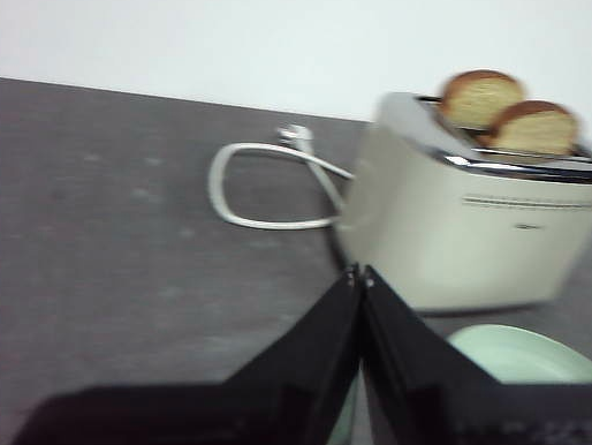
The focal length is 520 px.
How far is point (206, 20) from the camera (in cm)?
76.4
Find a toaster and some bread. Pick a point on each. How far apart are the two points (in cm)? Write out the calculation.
Toaster: pixel (478, 228), depth ≈ 45.4 cm
Bread: pixel (536, 126), depth ≈ 45.7 cm
Gap across the image ≈ 10.3 cm
Depth gap = 45.7 - 45.4 = 0.3 cm
Total distance = √(gap across the image² + depth gap²) = √(10.3² + 0.3²) = 10.3 cm
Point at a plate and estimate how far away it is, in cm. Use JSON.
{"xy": [524, 353], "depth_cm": 49.1}
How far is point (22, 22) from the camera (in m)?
0.678
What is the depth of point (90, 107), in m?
0.700
